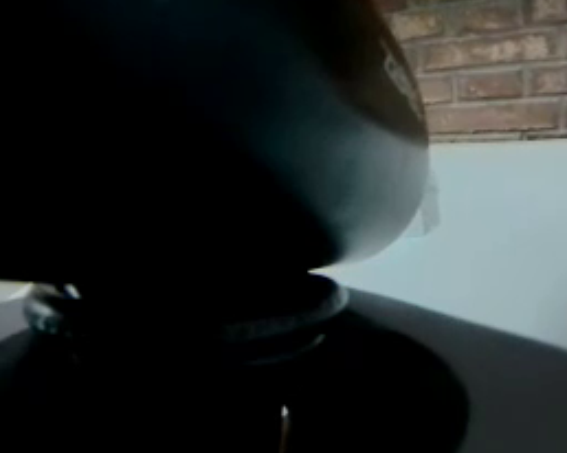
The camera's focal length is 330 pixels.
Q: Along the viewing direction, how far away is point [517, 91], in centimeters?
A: That's 49.8 centimeters.
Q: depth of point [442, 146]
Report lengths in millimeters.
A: It's 546 millimeters away.
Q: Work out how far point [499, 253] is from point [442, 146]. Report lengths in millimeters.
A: Roughly 205 millimeters in a straight line.
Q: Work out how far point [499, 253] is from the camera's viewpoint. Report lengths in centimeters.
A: Around 43.7 centimeters.
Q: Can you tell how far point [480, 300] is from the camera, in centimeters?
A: 39.5 centimeters from the camera.
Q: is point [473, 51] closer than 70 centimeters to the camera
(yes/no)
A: yes
